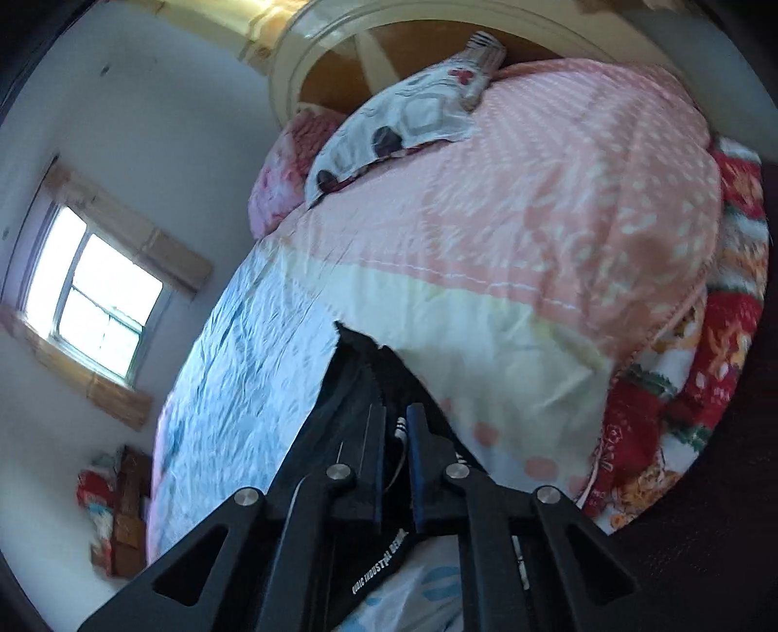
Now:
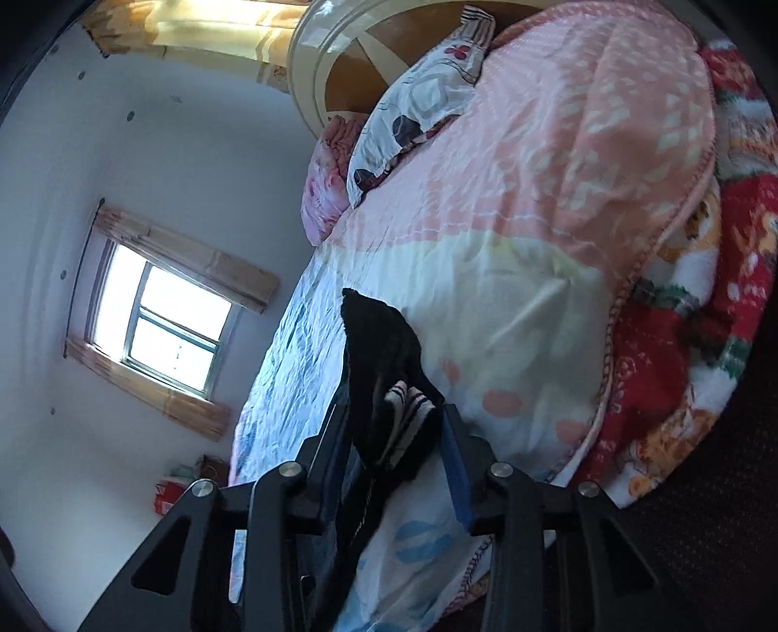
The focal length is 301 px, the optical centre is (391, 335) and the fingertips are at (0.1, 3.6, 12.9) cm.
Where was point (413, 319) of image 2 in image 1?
[416, 366]
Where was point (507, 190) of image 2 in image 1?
[545, 269]
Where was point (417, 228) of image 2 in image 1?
[410, 262]
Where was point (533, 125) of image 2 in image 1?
[564, 199]
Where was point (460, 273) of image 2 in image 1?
[500, 343]
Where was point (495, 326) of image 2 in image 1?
[533, 401]
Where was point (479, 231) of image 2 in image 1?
[515, 303]
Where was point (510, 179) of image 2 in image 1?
[547, 257]
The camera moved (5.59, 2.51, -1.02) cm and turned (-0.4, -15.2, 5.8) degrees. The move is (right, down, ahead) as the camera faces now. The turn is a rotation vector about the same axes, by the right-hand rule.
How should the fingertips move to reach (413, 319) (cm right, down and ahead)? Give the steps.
Match in image 1: (416, 366)
Lens distortion: small
Corrected for the turn = (416, 366) rotated by (0.4, 15.2, -5.8) degrees = (503, 359)
Parallax in x = 503 - 413 = 90 px
Pixels from centre = 503 - 391 = 112 px
Depth = (focal length × move right - pixels from centre × move ahead) / parallax = (301 × 5.59 - 112 × (-1.02)) / 90 = (1682.59 - (-114.24)) / 90 = 1796.83 / 90 = 20.0 cm
Right of the camera = (x - centre x) × depth / focal length = (413 - 391) × 20.0 / 301 = 1.5 cm
Down from the camera = (y - centre y) × depth / focal length = (319 - 335) × 20.0 / 301 = -1.1 cm
Offset = (right, down, depth) - fingertips = (1.5, -1.1, 20.0) - (0.1, 3.6, 12.9) = (1.4, -4.7, 7.1) cm
Would the fingertips close on that exact spot? no
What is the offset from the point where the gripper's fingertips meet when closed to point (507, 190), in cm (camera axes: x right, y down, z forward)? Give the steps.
Match in image 1: (545, 269)
Lens distortion: large, but it has little effect on this depth
Corrected for the turn = (545, 269) rotated by (0.4, 15.2, -5.8) degrees = (655, 230)
Parallax in x = 655 - 507 = 148 px
Pixels from centre = 655 - 391 = 264 px
Depth = (focal length × move right - pixels from centre × move ahead) / parallax = (301 × 5.59 - 264 × (-1.02)) / 148 = (1682.59 - (-269.28)) / 148 = 1951.87 / 148 = 13.2 cm
Right of the camera ≈ 5.9 cm
Down from the camera ≈ -7.4 cm
Offset = (right, down, depth) - fingertips = (5.9, -7.4, 13.2) - (0.1, 3.6, 12.9) = (5.8, -11.0, 0.3) cm
Would the fingertips close on that exact spot? no
